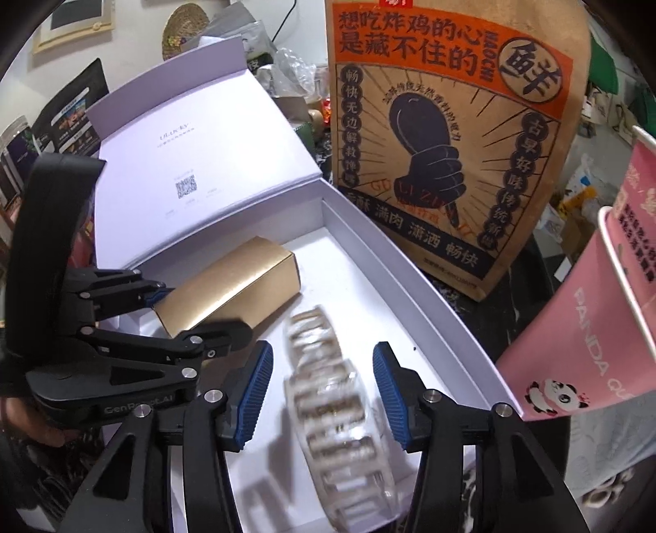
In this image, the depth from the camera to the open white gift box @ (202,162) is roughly 8 inches.
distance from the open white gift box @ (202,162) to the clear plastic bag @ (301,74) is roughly 9 inches
